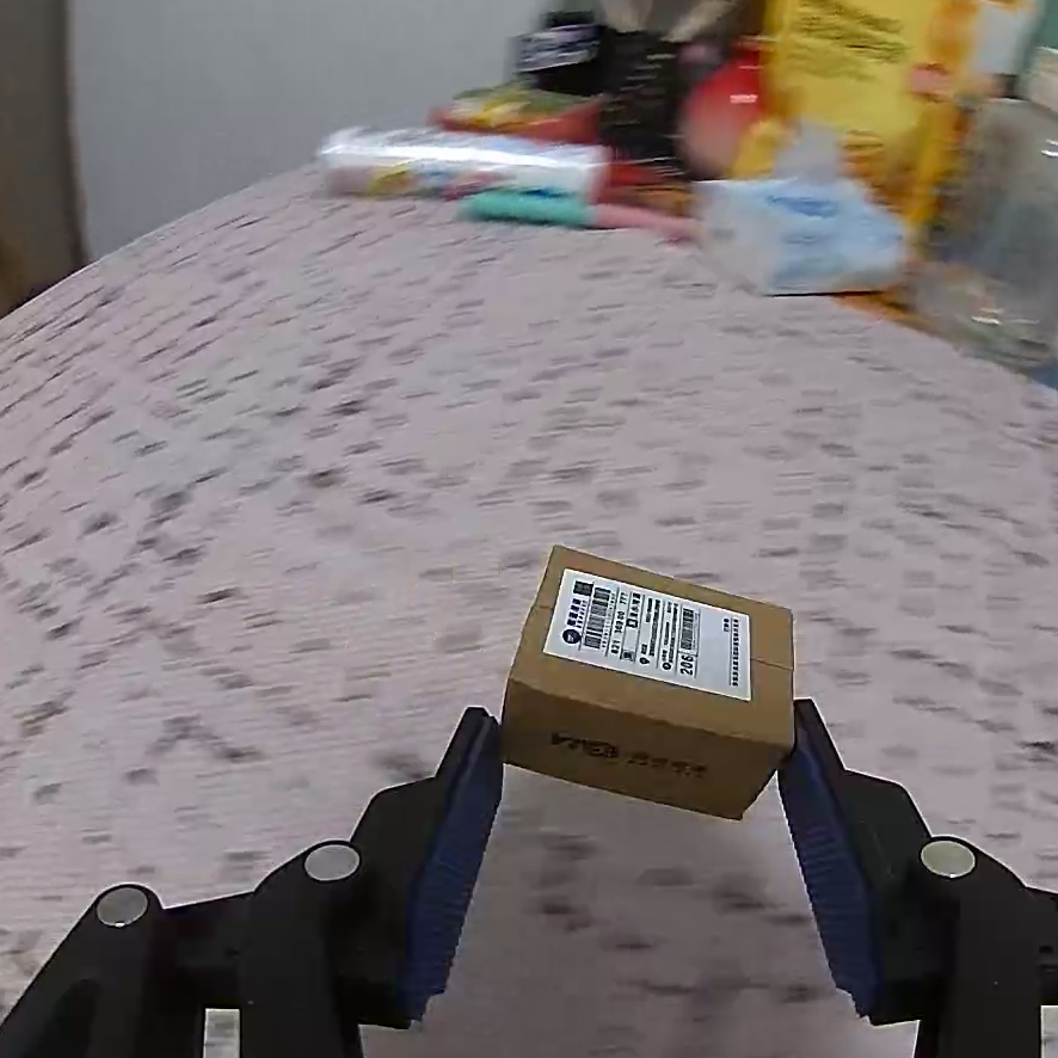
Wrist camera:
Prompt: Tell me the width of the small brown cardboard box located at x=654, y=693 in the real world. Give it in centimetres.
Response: 4.5 cm

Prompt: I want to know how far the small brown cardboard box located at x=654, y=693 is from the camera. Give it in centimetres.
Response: 11.1 cm

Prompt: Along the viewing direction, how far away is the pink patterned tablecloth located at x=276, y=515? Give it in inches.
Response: 9.5 in

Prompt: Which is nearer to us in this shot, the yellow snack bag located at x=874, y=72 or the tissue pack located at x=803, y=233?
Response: The tissue pack

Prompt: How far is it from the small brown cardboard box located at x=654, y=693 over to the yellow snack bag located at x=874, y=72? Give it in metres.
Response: 0.614 m

